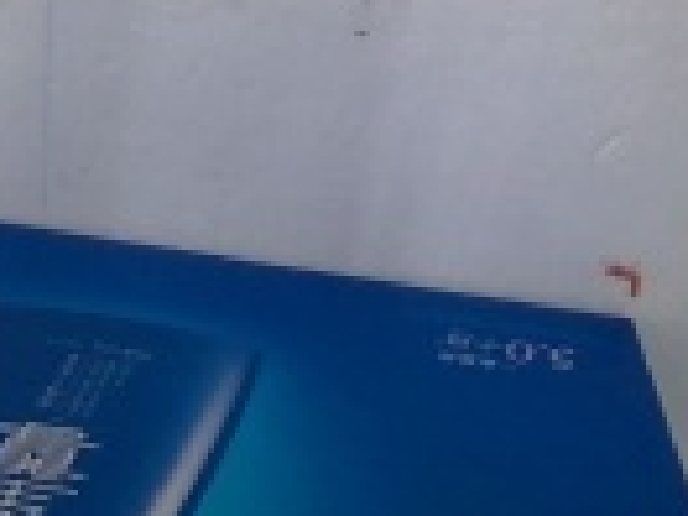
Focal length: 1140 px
### If you measured straight from the spot at (211, 127) to the spot at (591, 91) with a ruler, what would you get?
About 3.7 in

### What's the z-distance of the spot at (117, 211) from the camera?
About 11.6 in

### Let me know whether the spot at (320, 49) is farther from the camera than 21 in. Return a boolean.
False

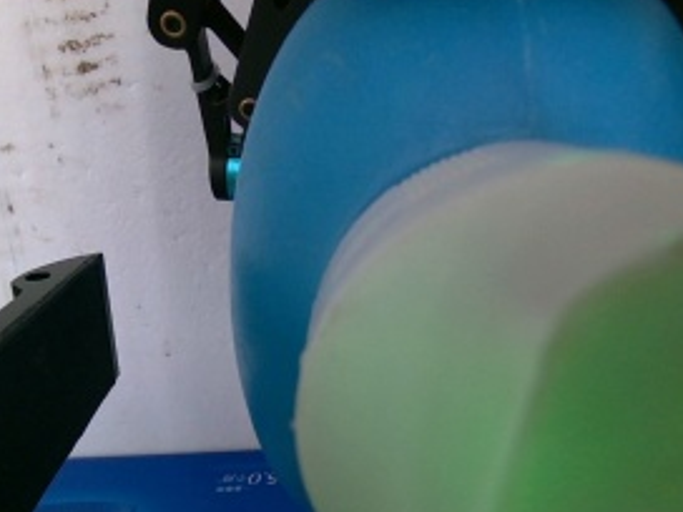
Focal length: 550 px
### If you measured straight from the spot at (174, 184) to the spot at (169, 244) with a ruler, what would you get?
About 1.3 in

### What's the z-distance of the spot at (169, 244) from the camera?
About 11.5 in

### Let me know whether the spot at (252, 483) is farther from the camera than 26 in. Return a boolean.
False

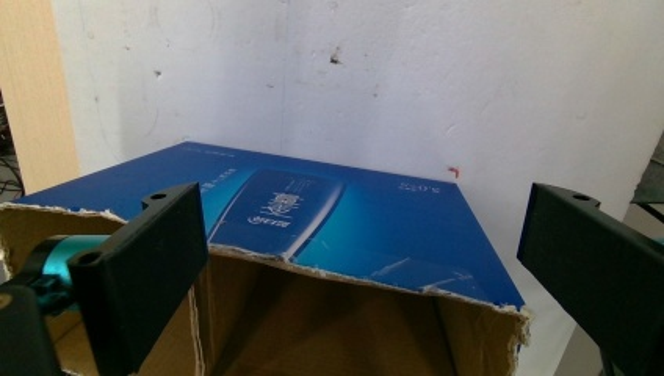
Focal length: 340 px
### If you measured straight from the spot at (396, 24) to the spot at (603, 35) with a ruler, what would you get?
About 5.8 in

### What's the z-distance of the spot at (301, 279) from the camera?
About 11.5 in

### Let me know whether the spot at (396, 24) is farther from the camera than 4.7 in. Return a boolean.
True

